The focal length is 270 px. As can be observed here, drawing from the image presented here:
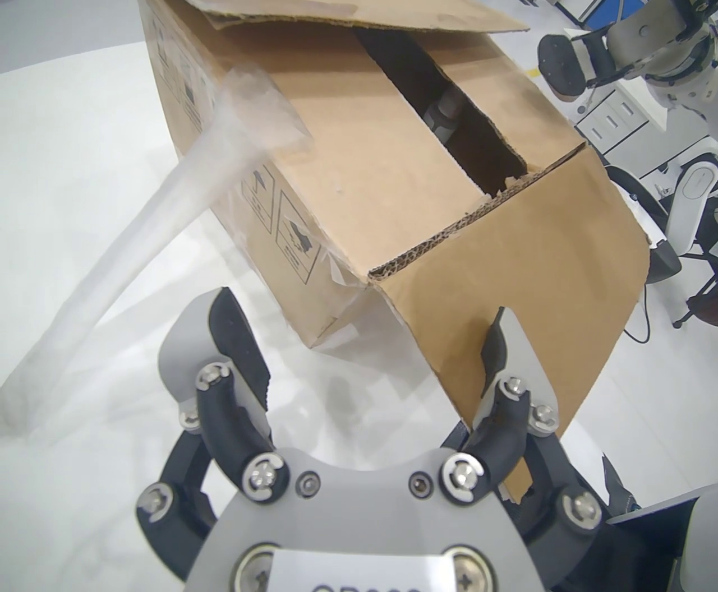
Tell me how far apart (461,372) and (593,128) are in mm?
2981

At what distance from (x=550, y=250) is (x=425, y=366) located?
0.171 metres

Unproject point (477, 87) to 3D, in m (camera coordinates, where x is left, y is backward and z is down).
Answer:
(-0.096, -0.221, -0.179)

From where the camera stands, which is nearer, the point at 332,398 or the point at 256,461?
the point at 256,461

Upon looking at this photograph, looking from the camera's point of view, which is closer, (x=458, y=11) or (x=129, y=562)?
(x=129, y=562)

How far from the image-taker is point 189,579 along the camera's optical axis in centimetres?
4.6

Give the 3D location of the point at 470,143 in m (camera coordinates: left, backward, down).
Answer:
(-0.127, -0.320, -0.186)

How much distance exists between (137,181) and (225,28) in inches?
7.46

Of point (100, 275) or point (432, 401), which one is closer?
point (100, 275)

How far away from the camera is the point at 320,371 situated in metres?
0.250

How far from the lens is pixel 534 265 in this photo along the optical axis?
0.496ft

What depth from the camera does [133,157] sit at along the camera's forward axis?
0.833 feet

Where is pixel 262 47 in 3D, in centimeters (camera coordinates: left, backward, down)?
(5.6, -13.7, -13.5)

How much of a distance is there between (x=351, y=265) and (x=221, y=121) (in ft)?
0.279

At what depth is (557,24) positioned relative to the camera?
2.668 meters

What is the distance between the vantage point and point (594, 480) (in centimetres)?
59.7

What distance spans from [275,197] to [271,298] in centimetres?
14.3

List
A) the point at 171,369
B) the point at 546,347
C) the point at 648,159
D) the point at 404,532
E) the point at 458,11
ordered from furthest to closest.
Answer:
the point at 648,159 > the point at 458,11 > the point at 546,347 > the point at 171,369 > the point at 404,532

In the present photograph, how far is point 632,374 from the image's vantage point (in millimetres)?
1334

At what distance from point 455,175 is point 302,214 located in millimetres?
100

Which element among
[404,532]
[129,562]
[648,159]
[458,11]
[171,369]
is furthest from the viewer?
[648,159]

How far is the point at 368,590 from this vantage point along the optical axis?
0.141 feet

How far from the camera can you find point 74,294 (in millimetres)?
136
